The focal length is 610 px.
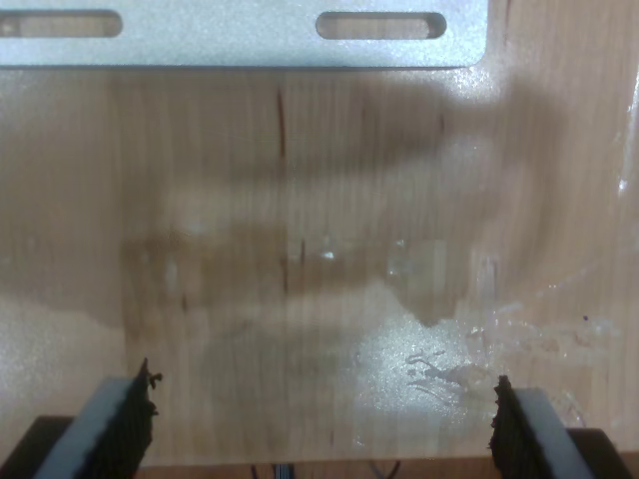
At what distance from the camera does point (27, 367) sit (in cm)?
17.5

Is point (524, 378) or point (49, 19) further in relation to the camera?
point (524, 378)

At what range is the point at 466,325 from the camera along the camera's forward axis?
17.9 cm

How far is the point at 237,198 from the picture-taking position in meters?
0.17

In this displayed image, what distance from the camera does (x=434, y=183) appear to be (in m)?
0.17

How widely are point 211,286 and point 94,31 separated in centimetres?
7.3

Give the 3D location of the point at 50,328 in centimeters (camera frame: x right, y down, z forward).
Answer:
(-7.8, 2.6, 17.3)

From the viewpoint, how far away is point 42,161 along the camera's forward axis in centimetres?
16.3

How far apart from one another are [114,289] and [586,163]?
137 millimetres

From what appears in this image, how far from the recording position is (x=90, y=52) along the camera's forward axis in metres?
0.15

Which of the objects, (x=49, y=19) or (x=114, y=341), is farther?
(x=114, y=341)

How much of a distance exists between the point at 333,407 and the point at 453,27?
0.367 ft

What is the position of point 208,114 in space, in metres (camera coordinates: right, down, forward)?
(-0.032, -0.033, 0.162)

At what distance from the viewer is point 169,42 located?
6.07 inches

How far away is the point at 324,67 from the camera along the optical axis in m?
0.16

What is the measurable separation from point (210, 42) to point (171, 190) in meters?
0.04
